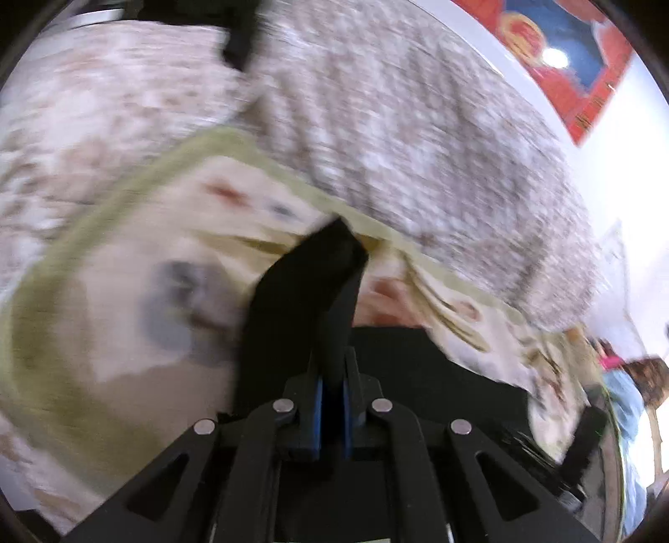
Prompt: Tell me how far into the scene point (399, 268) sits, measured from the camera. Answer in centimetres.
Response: I'd say 38.8 centimetres.

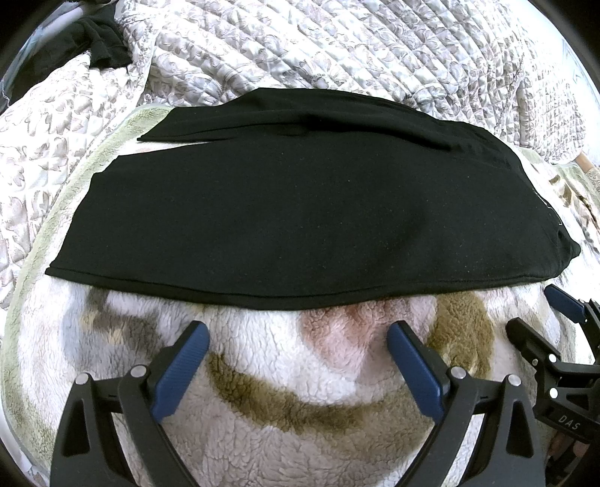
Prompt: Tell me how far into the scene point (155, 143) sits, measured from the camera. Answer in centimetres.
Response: I'd say 20.8 centimetres.

